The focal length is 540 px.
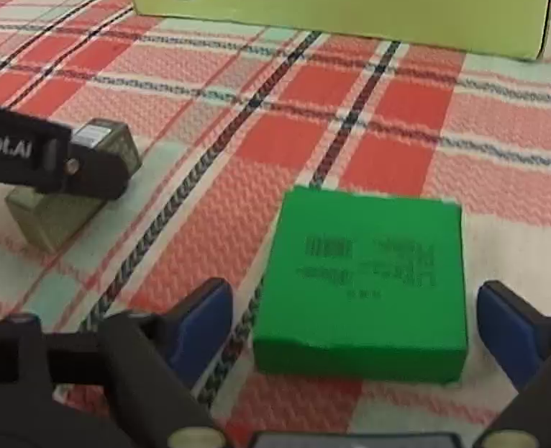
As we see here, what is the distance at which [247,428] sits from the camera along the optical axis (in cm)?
14.6

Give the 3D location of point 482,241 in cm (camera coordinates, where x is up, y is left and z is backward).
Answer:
(-0.8, -7.5, -18.6)

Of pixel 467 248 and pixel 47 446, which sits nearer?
pixel 47 446

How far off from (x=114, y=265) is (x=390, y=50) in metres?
0.191

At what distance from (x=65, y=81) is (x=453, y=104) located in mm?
226

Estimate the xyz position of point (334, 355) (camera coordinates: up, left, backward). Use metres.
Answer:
(-0.036, -0.015, -0.142)

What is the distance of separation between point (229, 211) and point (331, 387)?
0.085 m

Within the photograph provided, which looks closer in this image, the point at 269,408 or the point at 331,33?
the point at 269,408

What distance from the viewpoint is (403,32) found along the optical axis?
283 millimetres

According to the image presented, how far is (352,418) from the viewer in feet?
0.476

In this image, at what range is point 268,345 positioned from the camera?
141mm

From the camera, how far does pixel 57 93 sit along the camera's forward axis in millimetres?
294

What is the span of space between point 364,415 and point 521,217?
0.331 ft

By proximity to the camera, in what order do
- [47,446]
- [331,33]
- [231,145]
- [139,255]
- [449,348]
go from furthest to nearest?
[331,33] → [231,145] → [139,255] → [449,348] → [47,446]

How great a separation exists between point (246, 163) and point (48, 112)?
13.5cm

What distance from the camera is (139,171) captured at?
0.764 ft

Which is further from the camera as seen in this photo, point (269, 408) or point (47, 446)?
point (269, 408)

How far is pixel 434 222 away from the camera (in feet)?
0.498

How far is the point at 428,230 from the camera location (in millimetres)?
150

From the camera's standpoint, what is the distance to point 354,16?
289 millimetres

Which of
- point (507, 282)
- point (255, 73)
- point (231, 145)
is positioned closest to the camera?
point (507, 282)

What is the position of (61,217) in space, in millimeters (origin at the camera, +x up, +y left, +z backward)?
(1, 84, -199)

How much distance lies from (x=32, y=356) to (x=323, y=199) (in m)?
0.104
